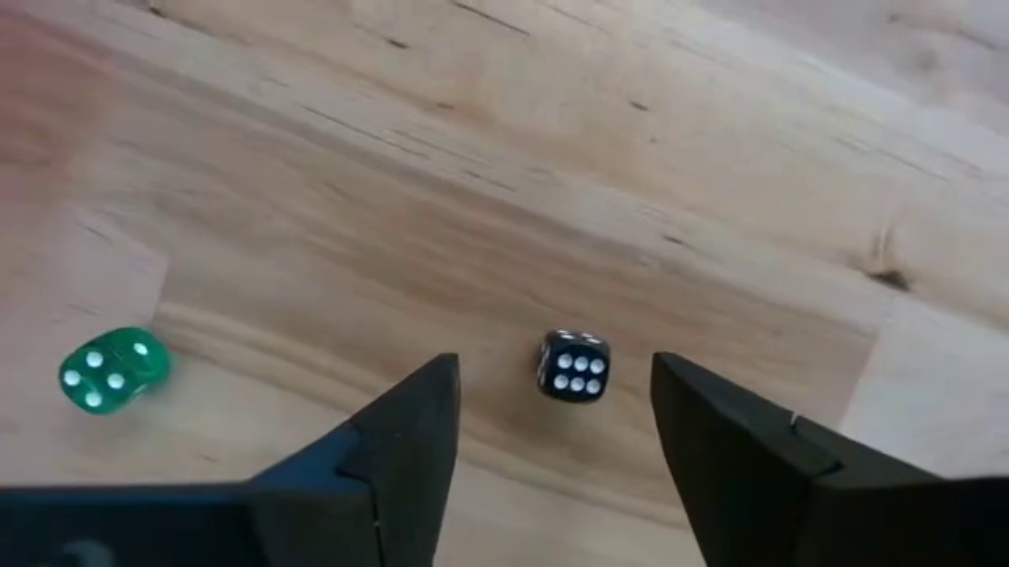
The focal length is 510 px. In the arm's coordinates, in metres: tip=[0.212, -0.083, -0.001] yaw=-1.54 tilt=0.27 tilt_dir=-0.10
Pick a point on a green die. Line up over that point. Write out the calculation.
Green die: pixel (111, 372)
Where the gripper would land: (562, 366)
Gap right in the image ≈ -0.094 m
Gap up in the image ≈ 0.001 m
Image right, in the arm's axes = (cos(yaw), sin(yaw)) = (cos(-1.54), sin(-1.54)) = (0.031, -1.000)
Image up, in the arm's axes = (-sin(yaw), cos(yaw)) = (1.000, 0.031)
Move = gap right · image right + gap up · image up = -0.094 · (0.031, -1.000) + 0.001 · (1.000, 0.031) = (-0.002, 0.094) m
Target = tip + move = (0.212, -0.083) + (-0.002, 0.094) = (0.210, 0.011) m
Length of the move = √((-0.002)² + 0.094²) = 0.094 m
Already lined up (within 0.02 m)? 0.094 ≥ 0.02, so no
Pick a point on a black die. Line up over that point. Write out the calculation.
Black die: pixel (574, 366)
Where the gripper would land: (562, 366)
Gap right in the image ≈ 0.003 m
Gap up in the image ≈ 0.000 m
Image right, in the arm's axes = (cos(yaw), sin(yaw)) = (cos(-1.54), sin(-1.54)) = (0.031, -1.000)
Image up, in the arm's axes = (-sin(yaw), cos(yaw)) = (1.000, 0.031)
Move = gap right · image right + gap up · image up = 0.003 · (0.031, -1.000) + 0.000 · (1.000, 0.031) = (0.000, -0.003) m
Target = tip + move = (0.212, -0.083) + (0.000, -0.003) = (0.212, -0.086) m
Length of the move = √(0.000² + (-0.003)²) = 0.003 m
Already lined up (within 0.02 m)? 0.003 < 0.02, so yes
